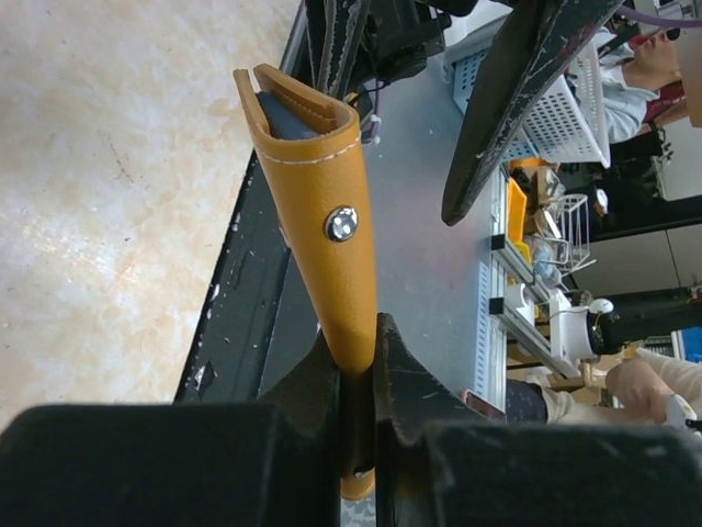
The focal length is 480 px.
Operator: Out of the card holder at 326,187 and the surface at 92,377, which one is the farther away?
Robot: the surface at 92,377
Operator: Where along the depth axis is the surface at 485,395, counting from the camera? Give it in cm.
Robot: 73.8 cm
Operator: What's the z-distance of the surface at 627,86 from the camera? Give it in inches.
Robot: 64.4 in
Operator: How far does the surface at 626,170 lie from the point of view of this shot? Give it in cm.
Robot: 427.9 cm
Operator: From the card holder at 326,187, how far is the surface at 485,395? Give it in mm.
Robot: 729 mm
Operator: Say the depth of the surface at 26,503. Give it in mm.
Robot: 30 mm
